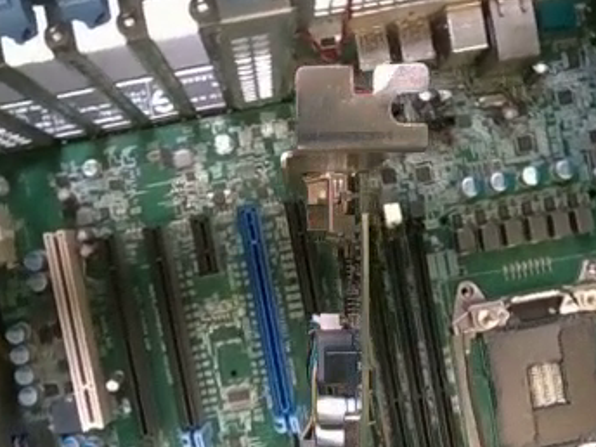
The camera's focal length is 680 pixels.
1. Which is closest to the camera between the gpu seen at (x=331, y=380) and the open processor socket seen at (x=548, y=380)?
the gpu
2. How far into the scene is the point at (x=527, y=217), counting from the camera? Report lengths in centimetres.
29.9 cm
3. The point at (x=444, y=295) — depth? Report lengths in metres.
0.298 m
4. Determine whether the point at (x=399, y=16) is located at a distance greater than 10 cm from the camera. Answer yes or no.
yes
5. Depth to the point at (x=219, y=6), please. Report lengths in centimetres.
19.1 cm
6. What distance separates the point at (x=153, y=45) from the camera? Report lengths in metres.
0.201 m
